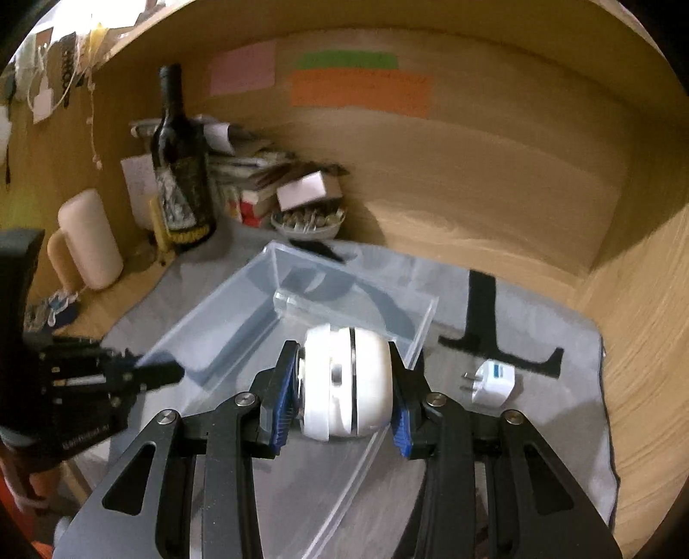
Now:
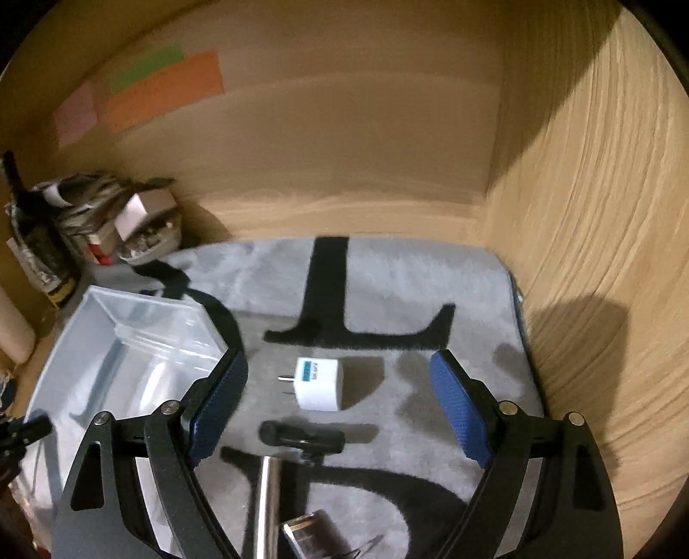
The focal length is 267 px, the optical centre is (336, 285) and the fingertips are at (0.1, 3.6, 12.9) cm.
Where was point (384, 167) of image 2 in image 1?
[530, 229]
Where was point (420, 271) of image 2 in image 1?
[544, 318]
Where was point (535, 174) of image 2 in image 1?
[633, 269]
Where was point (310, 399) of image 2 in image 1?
[487, 393]
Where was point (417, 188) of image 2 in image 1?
[545, 252]
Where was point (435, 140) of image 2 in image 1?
[569, 220]
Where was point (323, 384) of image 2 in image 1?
[506, 382]
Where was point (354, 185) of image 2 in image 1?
[502, 236]
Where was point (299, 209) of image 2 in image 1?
[455, 241]
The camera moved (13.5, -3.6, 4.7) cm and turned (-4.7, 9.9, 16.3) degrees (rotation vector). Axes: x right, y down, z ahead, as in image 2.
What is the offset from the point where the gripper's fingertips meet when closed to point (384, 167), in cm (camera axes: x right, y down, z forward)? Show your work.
In image 1: (530, 229)
Lens distortion: too large to triangulate
Estimated depth: about 29.1 cm
Right of the camera: about 5.7 cm
Down from the camera: about -14.0 cm
Offset = (right, down, depth) - fingertips = (5.7, -14.0, 29.1) - (0.1, 3.6, 12.9) = (5.6, -17.6, 16.2) cm
Between the fingers? no
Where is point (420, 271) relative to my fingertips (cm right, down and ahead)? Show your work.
In image 1: (544, 318)
Lens distortion: too large to triangulate
Estimated depth: about 26.3 cm
Right of the camera: about 8.5 cm
Down from the camera: about -1.5 cm
Offset = (right, down, depth) - fingertips = (8.5, -1.5, 26.3) - (0.1, 3.6, 12.9) = (8.4, -5.1, 13.4) cm
Between the fingers? no
